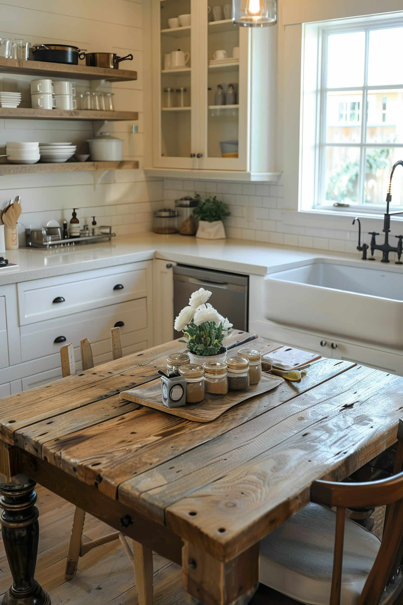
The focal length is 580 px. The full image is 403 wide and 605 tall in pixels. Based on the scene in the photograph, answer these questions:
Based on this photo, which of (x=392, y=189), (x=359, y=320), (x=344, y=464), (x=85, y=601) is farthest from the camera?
(x=392, y=189)

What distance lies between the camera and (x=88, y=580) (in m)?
2.19

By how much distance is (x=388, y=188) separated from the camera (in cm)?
331

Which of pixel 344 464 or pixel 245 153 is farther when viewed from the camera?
pixel 245 153

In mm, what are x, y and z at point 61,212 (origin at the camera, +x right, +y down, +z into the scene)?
(-952, -611, 3943)

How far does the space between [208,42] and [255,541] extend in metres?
3.31

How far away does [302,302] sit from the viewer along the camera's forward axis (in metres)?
3.01

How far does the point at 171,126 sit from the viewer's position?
13.5ft

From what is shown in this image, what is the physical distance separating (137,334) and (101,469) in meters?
2.40

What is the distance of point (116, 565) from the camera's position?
89.7 inches

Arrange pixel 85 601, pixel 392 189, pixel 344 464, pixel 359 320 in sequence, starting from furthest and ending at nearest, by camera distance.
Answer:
pixel 392 189 > pixel 359 320 > pixel 85 601 > pixel 344 464

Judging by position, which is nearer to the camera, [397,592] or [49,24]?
[397,592]

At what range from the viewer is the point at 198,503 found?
49.4 inches

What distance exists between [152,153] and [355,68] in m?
1.54

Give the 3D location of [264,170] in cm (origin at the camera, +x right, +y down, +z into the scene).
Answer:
(41, -86, 378)

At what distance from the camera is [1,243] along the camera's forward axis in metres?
3.30

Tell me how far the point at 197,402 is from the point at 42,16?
2.94 meters

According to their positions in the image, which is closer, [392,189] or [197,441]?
[197,441]

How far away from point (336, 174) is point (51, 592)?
9.49 feet

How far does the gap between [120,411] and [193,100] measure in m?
2.69

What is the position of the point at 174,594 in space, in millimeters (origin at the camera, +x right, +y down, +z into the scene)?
(-100, 1063, 2117)

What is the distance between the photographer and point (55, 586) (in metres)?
2.16

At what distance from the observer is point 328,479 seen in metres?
1.40
